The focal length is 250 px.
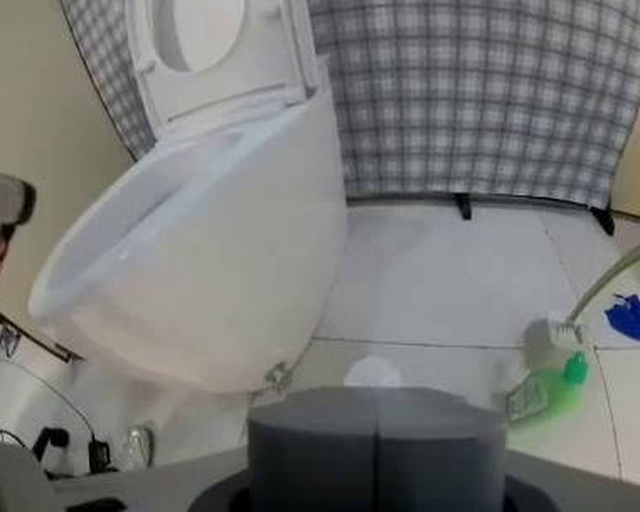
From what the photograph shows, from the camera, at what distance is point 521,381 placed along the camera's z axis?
37.4 centimetres

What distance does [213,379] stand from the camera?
363 millimetres

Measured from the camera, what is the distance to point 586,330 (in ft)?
1.032

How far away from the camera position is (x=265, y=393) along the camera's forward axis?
1.647ft

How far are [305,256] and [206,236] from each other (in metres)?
0.247

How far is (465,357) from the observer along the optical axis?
1.472ft

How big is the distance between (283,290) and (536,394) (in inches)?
17.71

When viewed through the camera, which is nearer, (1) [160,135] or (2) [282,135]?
(2) [282,135]

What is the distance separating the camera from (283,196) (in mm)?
409

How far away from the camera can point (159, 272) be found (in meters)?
0.238

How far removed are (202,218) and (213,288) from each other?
8.4cm

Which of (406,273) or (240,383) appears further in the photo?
(406,273)

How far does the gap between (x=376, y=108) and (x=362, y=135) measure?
0.298ft

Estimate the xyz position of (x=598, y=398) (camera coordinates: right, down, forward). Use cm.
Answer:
(57.6, 27.3, 27.9)

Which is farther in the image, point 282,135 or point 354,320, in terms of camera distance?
point 354,320

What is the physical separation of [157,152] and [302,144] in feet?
1.073

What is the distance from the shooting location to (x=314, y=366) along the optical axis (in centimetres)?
52.8

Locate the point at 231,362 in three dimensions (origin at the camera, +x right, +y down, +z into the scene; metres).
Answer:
(-0.139, 0.156, 0.363)

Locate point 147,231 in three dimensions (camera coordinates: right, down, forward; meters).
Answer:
(-0.169, -0.029, 0.238)

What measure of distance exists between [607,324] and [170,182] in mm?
1080

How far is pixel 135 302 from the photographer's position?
0.224 m
